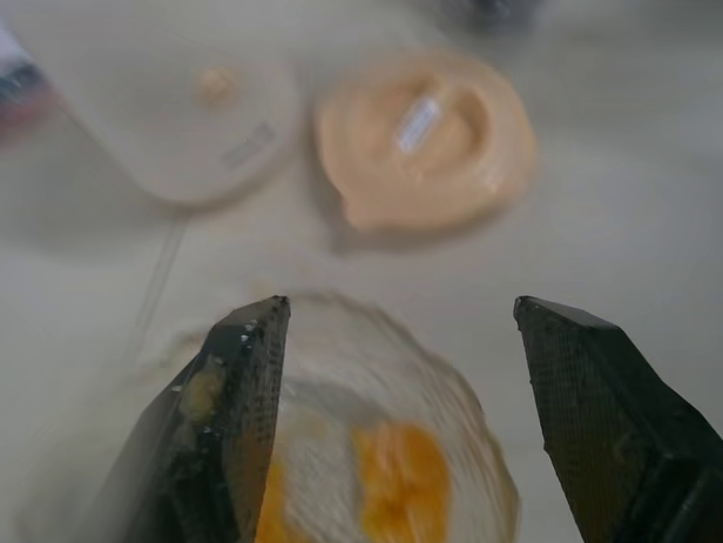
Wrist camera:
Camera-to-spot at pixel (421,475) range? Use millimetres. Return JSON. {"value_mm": 224}
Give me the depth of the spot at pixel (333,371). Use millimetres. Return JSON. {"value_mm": 256}
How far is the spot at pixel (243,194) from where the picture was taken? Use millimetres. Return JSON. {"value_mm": 311}
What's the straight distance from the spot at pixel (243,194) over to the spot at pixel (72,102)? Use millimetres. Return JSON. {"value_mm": 110}
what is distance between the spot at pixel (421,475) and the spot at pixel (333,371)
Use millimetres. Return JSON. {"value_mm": 70}
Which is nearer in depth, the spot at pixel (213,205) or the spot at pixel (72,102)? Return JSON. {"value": "spot at pixel (72,102)"}
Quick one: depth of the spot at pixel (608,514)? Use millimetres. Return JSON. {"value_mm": 67}
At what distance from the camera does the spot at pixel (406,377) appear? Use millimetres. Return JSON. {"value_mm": 248}
